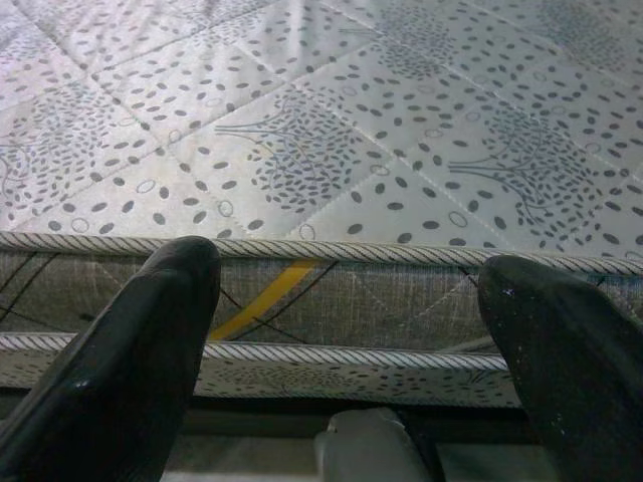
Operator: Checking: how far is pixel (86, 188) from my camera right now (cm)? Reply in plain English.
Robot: The camera sees pixel (86, 188) at a depth of 23.1cm.
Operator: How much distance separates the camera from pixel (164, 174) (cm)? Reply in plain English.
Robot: Pixel (164, 174) has a depth from the camera of 23.8cm.
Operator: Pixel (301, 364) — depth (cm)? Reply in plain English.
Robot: Pixel (301, 364) is at a depth of 25.4cm.
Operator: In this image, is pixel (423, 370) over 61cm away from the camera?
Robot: No.
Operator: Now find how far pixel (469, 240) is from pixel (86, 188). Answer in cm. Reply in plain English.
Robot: The distance separating pixel (86, 188) and pixel (469, 240) is roughly 21.5cm.
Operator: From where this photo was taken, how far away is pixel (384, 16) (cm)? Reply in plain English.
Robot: Looking through the camera, pixel (384, 16) is about 34.2cm away.
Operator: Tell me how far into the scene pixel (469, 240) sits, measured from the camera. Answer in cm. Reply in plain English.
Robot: The camera is separated from pixel (469, 240) by 21.6cm.
